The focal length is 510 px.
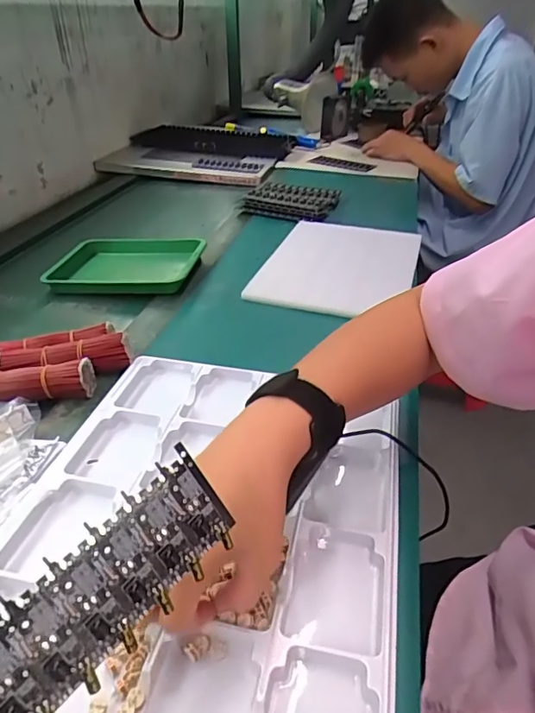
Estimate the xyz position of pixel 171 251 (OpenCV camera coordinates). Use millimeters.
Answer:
(-159, -173, 839)

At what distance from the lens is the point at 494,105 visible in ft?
3.61

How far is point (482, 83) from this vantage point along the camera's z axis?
43.60 inches

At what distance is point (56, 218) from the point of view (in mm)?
1006

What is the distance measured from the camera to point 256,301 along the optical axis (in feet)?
2.28

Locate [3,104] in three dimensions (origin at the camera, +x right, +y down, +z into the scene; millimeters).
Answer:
(-516, -494, 994)

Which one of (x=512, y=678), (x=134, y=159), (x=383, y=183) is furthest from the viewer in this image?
(x=134, y=159)

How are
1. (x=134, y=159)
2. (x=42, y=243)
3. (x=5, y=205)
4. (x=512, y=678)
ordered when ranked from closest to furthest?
(x=512, y=678) → (x=42, y=243) → (x=5, y=205) → (x=134, y=159)

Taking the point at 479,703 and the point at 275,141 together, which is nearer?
the point at 479,703

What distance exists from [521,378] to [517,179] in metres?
1.07

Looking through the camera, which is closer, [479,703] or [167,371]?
[479,703]

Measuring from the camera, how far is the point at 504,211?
123.7 cm

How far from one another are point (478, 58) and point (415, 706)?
1258 mm

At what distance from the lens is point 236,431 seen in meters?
0.31

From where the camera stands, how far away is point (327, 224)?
0.92m

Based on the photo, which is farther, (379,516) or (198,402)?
(198,402)

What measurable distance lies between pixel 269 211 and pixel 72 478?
2.259ft

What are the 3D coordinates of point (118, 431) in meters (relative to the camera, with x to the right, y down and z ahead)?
(-0.139, 0.070, 0.475)

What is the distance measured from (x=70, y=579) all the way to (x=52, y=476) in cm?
26.6

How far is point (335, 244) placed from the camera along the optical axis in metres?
0.84

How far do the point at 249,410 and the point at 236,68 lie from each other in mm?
1852

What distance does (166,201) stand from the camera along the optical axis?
115.7 centimetres

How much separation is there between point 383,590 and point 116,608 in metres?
0.22
